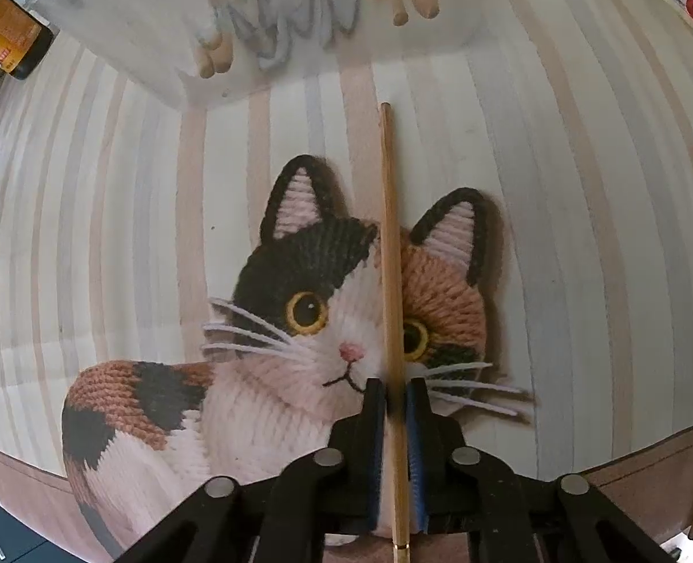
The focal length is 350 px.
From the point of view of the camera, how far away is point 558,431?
11.2 centimetres

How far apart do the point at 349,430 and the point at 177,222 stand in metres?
0.12

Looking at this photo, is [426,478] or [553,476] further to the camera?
[553,476]

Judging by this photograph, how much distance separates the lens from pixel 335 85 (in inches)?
5.41

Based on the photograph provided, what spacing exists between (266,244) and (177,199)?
0.171 feet

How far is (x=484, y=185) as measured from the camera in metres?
0.12

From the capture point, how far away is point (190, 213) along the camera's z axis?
0.466ft

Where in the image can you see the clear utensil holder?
[274, 11]

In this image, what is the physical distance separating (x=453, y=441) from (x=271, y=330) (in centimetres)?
7.9

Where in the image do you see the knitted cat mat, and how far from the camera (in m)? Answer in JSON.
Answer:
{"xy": [298, 320], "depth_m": 0.130}

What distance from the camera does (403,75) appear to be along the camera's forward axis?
0.13 meters

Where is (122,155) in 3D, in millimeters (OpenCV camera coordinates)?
(-123, -68, 153)

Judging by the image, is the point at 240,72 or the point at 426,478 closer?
the point at 426,478

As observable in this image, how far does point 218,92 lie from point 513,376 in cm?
18.1

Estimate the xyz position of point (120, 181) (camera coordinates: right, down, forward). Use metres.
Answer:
(-0.121, -0.053, 0.151)

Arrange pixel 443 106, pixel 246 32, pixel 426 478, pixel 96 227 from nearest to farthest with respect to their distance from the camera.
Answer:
pixel 426 478 → pixel 246 32 → pixel 443 106 → pixel 96 227

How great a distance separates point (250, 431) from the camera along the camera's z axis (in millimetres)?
129

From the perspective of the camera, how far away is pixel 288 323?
130 mm

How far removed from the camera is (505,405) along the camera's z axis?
116mm
